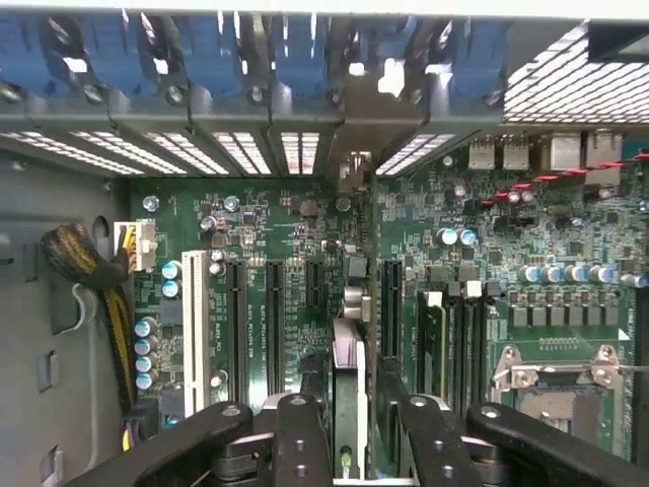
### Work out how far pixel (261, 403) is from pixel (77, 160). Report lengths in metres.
0.144 m

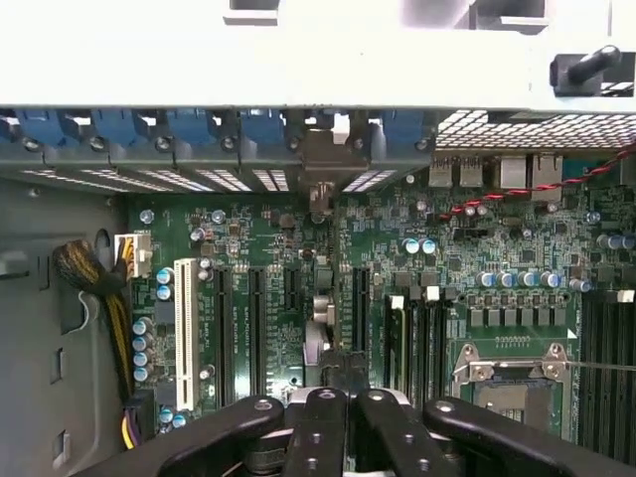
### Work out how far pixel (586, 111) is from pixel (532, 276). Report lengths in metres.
0.165 m

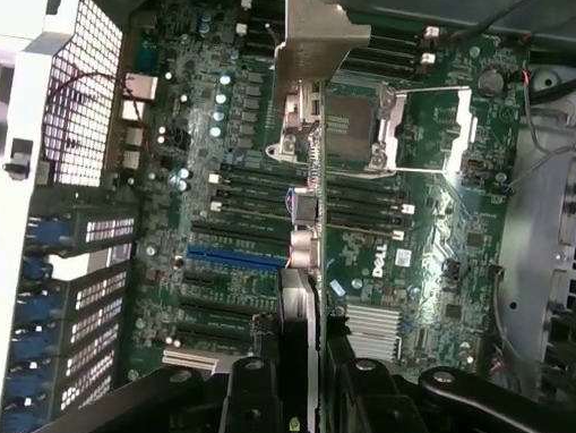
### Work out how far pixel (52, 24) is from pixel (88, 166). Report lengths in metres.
0.098 m

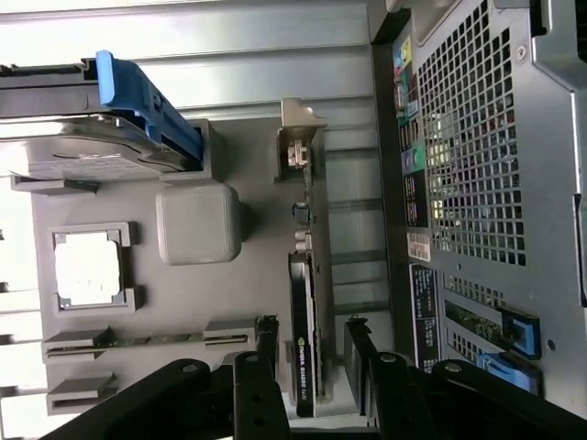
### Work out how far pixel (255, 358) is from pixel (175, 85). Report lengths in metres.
0.234 m

